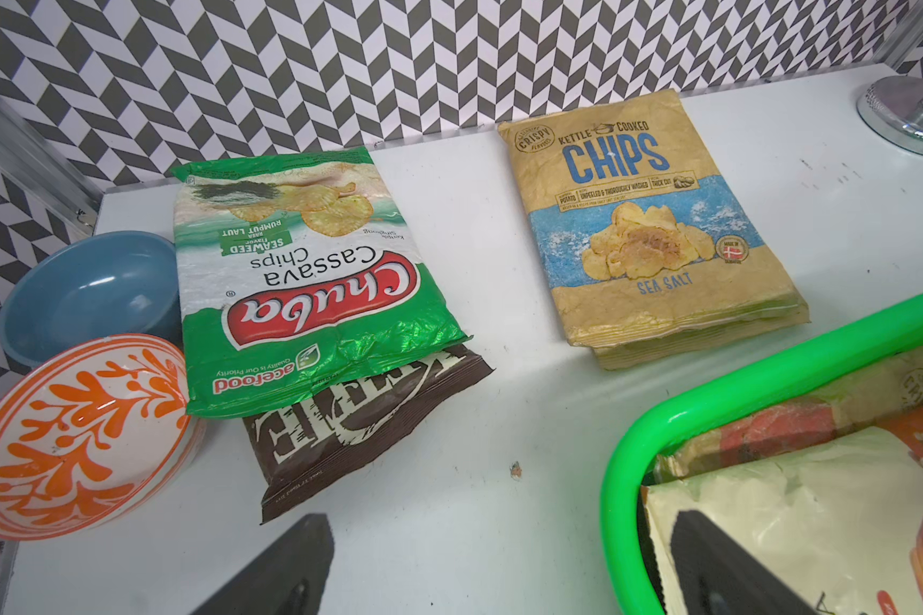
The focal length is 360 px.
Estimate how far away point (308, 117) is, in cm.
41.6
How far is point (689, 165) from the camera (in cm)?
39.8
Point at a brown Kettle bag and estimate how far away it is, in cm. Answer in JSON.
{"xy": [353, 423], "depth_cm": 25.9}
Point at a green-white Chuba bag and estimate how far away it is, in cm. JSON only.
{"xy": [303, 273], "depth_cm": 30.5}
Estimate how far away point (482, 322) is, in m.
0.338
